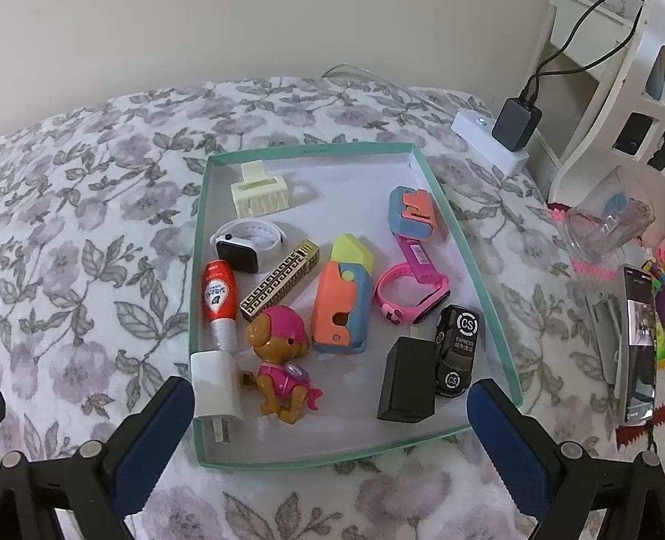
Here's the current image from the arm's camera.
### Given the point at 353,326 and the point at 405,205, return the one closer to the camera.
(A) the point at 353,326
(B) the point at 405,205
(A)

### Given the point at 480,505 and the point at 116,231, return the one closer to the camera.
(A) the point at 480,505
(B) the point at 116,231
(A)

### Given the point at 117,260 and the point at 123,360, return the one closer to the camera.
(A) the point at 117,260
(B) the point at 123,360
(B)

### Determine whether the point at 500,493 is positioned at a distance of less than 0.1 m from the camera.
(A) No
(B) Yes
(A)

### distance from the point at 116,231 to the point at 500,493?
(A) 0.420 m
(B) 0.900 m
(A)

